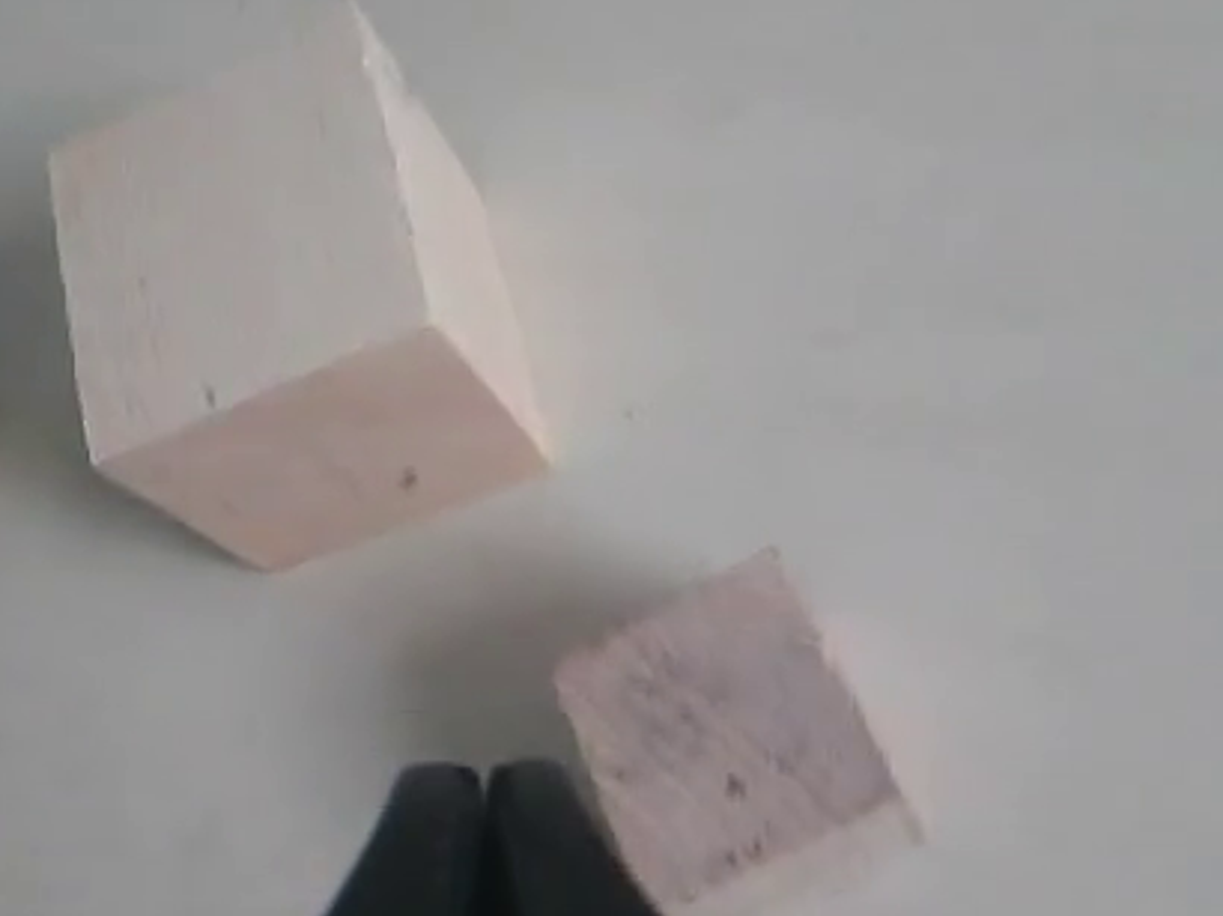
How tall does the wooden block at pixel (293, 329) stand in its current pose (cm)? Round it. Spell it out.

eight centimetres

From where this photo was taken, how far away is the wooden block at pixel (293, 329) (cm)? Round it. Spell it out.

twenty-nine centimetres

